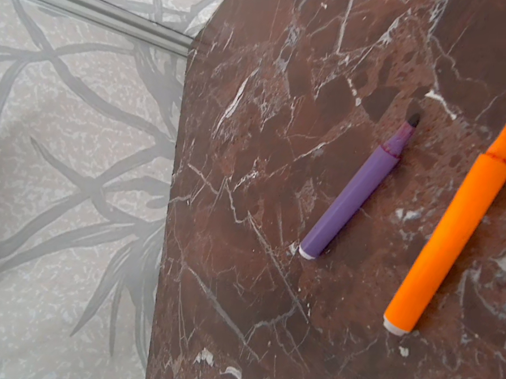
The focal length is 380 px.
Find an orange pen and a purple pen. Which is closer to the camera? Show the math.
Orange pen: at (481, 186), depth: about 17.9 cm
Purple pen: at (382, 160), depth: about 23.4 cm
Comparison: 17.9 < 23.4
Answer: orange pen
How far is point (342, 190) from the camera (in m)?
0.279
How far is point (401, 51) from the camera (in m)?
0.252
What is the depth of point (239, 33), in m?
0.501
